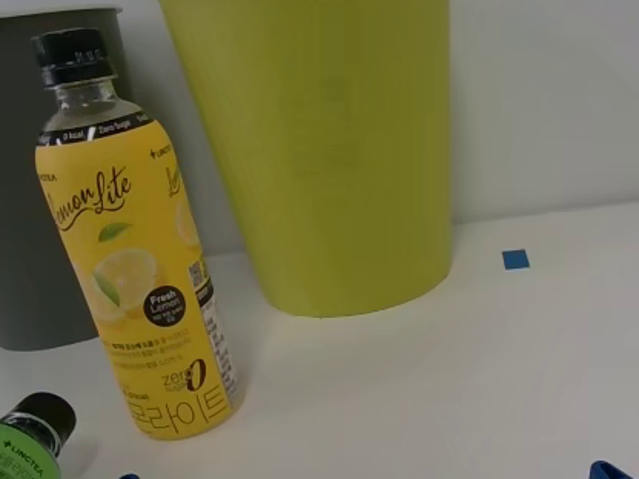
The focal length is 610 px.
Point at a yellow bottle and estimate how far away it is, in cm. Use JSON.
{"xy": [135, 263], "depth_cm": 28.5}
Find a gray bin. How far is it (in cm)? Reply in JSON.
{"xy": [46, 264], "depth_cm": 43.0}
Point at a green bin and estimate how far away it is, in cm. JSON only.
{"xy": [331, 126], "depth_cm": 36.8}
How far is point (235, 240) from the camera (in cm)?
59.9
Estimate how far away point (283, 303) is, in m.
0.457
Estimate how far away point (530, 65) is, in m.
0.512
